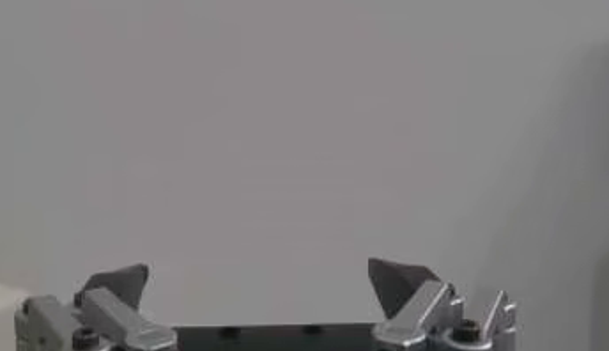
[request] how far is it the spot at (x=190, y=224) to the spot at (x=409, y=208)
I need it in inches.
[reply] 9.1
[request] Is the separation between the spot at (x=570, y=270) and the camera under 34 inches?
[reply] Yes.
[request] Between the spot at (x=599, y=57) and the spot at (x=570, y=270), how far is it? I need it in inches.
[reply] 8.9
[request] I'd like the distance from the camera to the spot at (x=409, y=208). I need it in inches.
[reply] 24.7
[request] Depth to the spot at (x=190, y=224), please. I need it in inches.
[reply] 24.2
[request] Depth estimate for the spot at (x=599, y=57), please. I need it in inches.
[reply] 25.5
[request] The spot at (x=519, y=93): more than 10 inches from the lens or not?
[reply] Yes.
